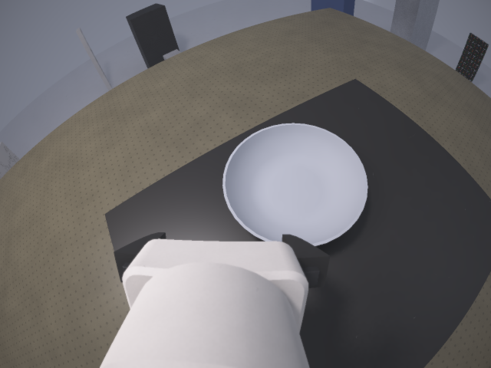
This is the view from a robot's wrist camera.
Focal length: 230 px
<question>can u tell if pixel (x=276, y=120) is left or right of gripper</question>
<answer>Right.</answer>
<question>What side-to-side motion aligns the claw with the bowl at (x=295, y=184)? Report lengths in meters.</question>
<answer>0.086 meters right.</answer>
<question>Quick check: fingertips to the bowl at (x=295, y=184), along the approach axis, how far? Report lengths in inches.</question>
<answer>Roughly 4.9 inches.</answer>
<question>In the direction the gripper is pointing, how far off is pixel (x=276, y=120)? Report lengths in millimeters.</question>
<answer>Roughly 216 millimeters.</answer>
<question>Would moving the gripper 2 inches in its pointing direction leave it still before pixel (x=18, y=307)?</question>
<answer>No.</answer>
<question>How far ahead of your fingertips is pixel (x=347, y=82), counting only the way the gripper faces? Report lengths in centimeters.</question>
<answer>Roughly 27.0 centimeters.</answer>
